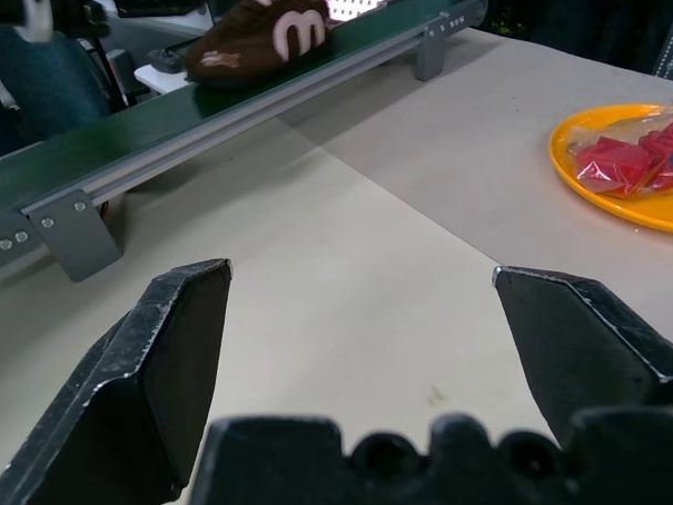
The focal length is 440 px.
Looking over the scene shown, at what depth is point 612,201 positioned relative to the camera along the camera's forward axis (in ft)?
1.177

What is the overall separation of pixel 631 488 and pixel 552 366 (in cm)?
3.6

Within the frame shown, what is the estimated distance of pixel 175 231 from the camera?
39.4 centimetres

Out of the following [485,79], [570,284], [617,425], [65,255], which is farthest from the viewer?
[485,79]

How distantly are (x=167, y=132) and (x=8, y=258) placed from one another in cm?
14.3

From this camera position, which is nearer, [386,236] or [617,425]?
[617,425]

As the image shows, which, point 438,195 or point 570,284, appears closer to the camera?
point 570,284

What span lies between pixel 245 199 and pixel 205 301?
1.156 ft

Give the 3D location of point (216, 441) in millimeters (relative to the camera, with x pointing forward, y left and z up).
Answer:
(48, 13, -21)

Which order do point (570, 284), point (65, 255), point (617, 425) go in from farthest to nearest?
point (65, 255) → point (570, 284) → point (617, 425)

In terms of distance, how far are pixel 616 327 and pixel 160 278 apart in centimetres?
7.5

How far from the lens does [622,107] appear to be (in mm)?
432

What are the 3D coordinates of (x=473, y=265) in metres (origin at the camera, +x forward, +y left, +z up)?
(0.332, -0.103, -0.010)

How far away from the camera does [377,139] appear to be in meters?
0.485

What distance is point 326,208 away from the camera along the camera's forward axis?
1.321 feet

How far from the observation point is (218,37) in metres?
0.384

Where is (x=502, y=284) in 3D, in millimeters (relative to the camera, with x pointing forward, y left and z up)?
(102, -38, -7)

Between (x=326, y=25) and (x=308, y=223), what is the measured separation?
0.700 feet

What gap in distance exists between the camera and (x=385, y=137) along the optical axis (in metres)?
0.487

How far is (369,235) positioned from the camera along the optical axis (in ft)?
1.212

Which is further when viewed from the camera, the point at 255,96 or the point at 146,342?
the point at 255,96

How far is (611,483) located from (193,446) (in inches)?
2.34

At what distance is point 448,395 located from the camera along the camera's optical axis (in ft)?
0.821
